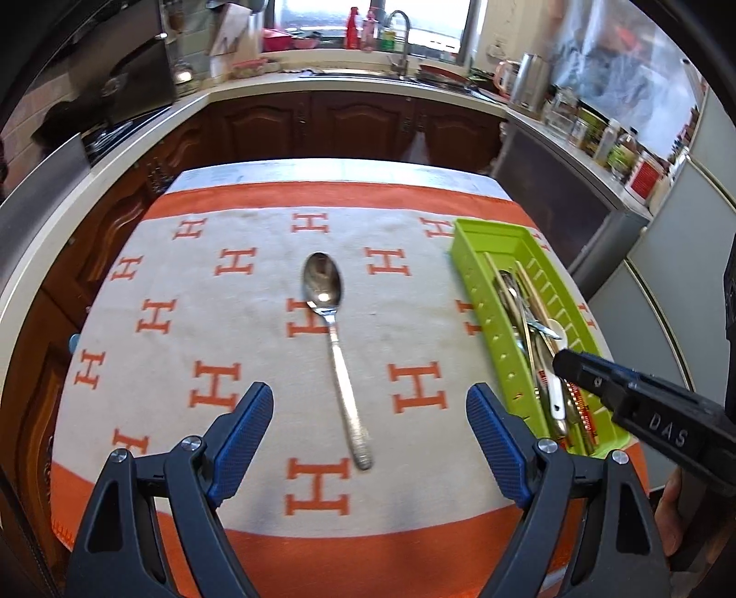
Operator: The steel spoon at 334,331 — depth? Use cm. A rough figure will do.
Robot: 26 cm
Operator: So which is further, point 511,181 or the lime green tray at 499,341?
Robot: point 511,181
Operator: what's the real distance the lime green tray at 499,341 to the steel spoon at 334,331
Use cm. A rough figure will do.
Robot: 15 cm
